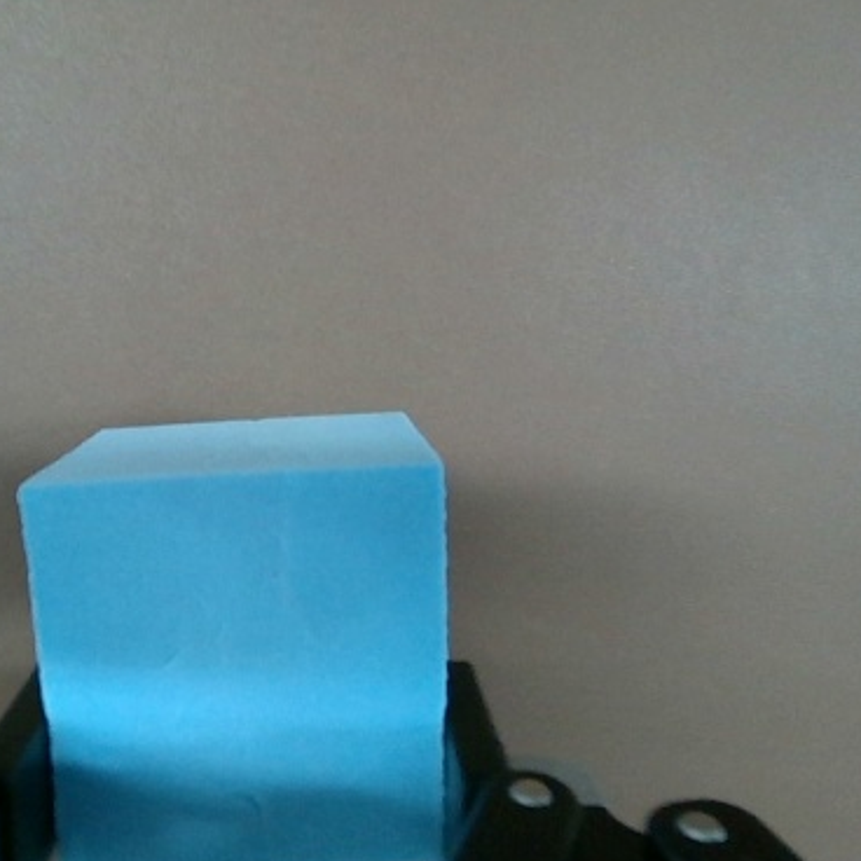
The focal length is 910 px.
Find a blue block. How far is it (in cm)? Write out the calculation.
Position in the image: (242, 576)
Endpoints: (38, 664), (446, 634)
Apparent span = sqrt((446 - 38)^2 + (664 - 634)^2) = 409 px
Real span: about 6.1 cm
Depth = focal length * real span / apparent span = 910 * 6.1 / 409 = 13.6 cm
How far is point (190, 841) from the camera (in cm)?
13.8
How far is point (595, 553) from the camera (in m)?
0.223
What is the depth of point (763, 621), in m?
0.229
